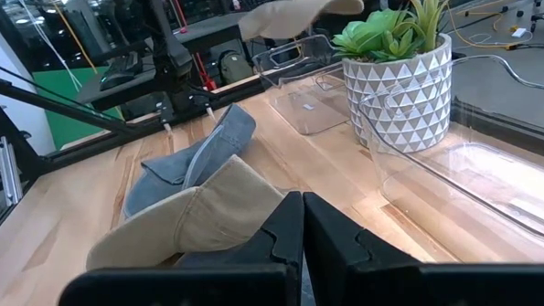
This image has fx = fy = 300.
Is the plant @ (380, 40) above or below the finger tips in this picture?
Above.
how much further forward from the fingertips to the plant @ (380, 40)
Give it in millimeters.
277 millimeters.
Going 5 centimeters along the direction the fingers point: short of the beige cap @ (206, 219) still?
Yes.
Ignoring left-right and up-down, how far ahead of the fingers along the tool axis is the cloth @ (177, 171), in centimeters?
34.8 centimeters.
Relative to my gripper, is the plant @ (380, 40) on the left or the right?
Right.
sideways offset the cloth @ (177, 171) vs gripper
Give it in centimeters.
17.3 centimeters left.
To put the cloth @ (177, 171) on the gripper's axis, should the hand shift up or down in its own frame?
Down.
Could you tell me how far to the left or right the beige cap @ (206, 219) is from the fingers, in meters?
0.070 meters left.
